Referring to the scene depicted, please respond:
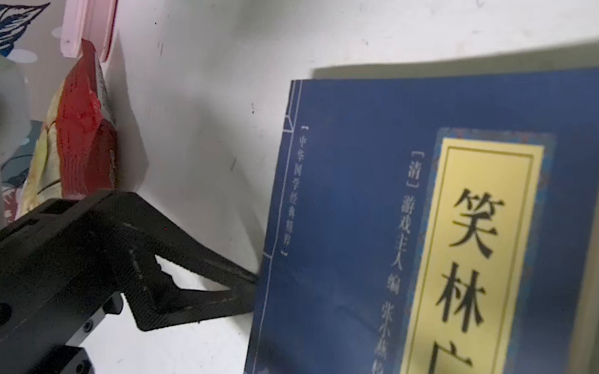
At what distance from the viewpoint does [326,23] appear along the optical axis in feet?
0.509

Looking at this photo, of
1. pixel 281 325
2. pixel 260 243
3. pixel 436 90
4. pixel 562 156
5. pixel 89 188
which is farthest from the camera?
pixel 89 188

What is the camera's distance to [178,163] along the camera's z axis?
0.259m

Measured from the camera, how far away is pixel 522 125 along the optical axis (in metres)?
0.082

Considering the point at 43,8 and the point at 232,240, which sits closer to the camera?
the point at 232,240

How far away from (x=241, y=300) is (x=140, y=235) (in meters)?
0.049

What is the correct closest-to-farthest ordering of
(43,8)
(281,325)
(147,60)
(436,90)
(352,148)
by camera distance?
1. (436,90)
2. (352,148)
3. (281,325)
4. (147,60)
5. (43,8)

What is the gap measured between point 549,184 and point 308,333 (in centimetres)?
8.9

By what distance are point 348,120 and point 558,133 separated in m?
0.066

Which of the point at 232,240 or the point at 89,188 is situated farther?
the point at 89,188

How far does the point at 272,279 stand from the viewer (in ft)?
0.518

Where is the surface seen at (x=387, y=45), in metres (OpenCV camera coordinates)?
(0.028, -0.042, 0.130)

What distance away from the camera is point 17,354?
7.35 inches

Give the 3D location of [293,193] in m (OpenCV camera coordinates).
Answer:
(0.000, 0.002, 0.151)

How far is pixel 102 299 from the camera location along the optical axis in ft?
0.717

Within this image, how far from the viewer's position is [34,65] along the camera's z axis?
62.8 centimetres

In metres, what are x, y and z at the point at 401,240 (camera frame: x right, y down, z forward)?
(0.028, 0.013, 0.108)

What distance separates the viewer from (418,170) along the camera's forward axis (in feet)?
0.347

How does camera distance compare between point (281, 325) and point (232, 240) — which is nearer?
point (281, 325)

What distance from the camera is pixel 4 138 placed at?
161 mm

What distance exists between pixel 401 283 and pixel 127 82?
0.986ft

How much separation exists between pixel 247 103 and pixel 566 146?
0.149 metres
